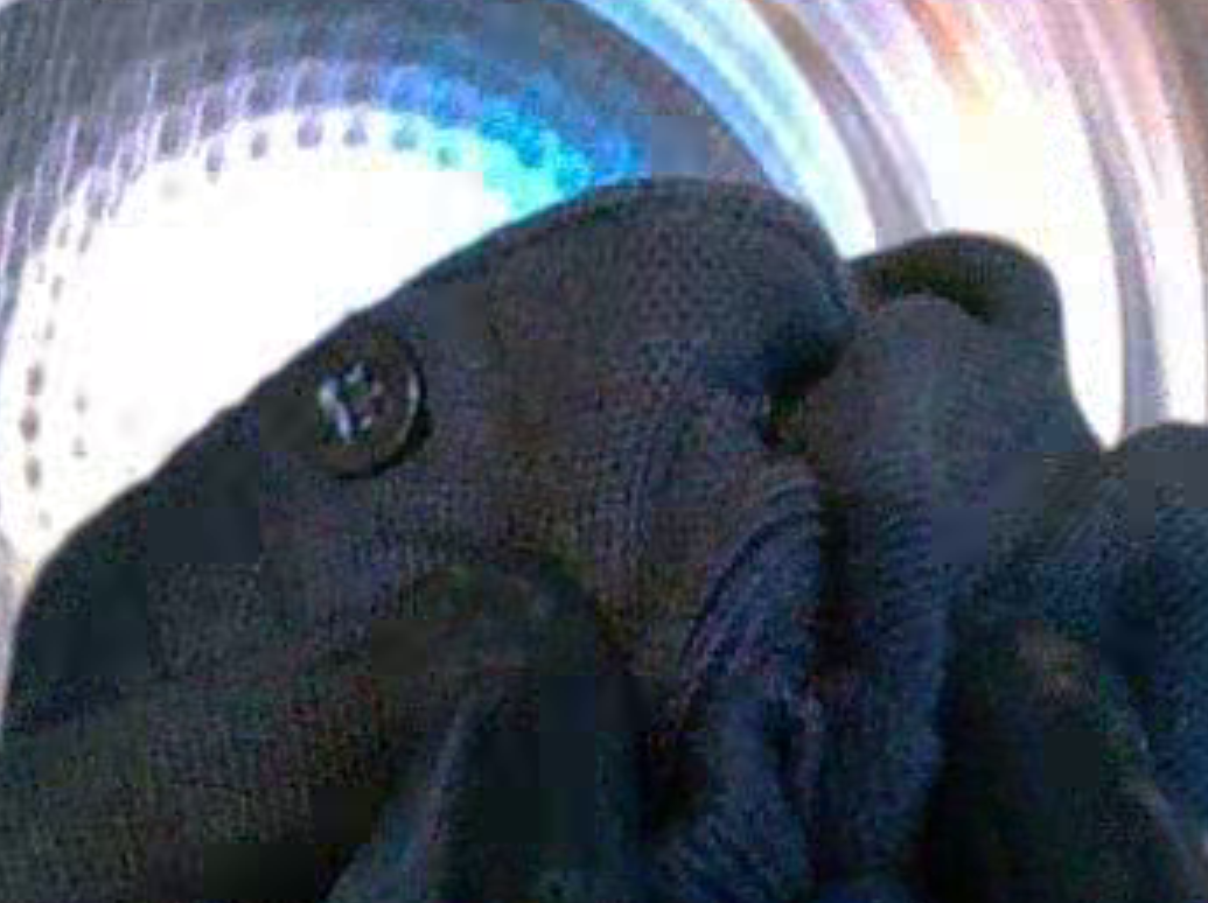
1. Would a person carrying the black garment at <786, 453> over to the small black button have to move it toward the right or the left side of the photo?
left
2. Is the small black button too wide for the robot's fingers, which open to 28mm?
no
